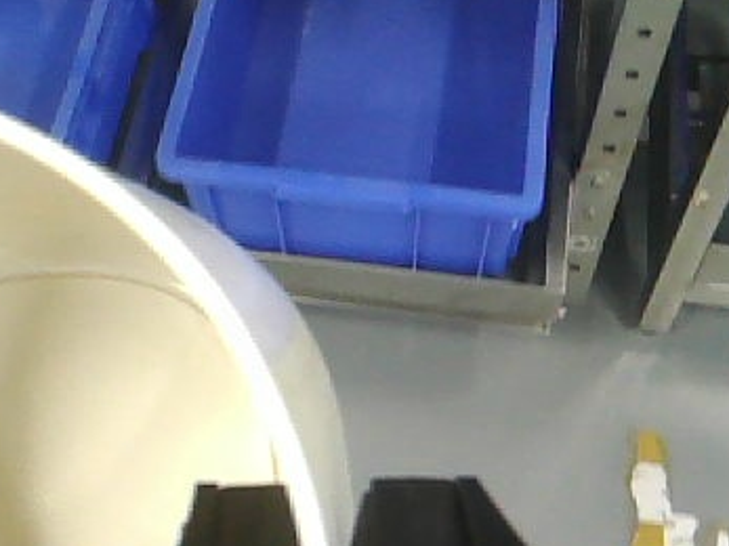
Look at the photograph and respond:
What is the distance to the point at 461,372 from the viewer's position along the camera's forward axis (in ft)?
3.791

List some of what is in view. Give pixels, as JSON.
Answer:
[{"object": "dull grey floor", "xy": [505, 496]}]

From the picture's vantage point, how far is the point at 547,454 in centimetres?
111.0

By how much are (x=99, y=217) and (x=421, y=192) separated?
0.798m

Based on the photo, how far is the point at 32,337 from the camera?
0.171 metres

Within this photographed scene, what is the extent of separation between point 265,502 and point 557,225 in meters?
0.985

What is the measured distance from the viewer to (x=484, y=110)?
1239 mm

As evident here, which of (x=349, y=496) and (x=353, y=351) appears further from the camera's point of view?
(x=353, y=351)

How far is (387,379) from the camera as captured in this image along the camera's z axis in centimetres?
119.9

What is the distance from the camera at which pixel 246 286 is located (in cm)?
11.0

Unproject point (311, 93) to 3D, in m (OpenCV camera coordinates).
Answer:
(-0.062, -0.211, 1.216)

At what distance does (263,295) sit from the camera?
11.5cm

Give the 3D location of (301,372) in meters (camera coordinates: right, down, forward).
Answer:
(-0.007, 0.011, 0.114)

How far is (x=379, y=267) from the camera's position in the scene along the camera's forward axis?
1014mm

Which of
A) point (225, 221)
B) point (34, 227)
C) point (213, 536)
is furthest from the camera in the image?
point (225, 221)

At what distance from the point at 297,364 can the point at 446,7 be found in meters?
1.245

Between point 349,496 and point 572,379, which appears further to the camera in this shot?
point 572,379

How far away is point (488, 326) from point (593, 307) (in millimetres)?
119
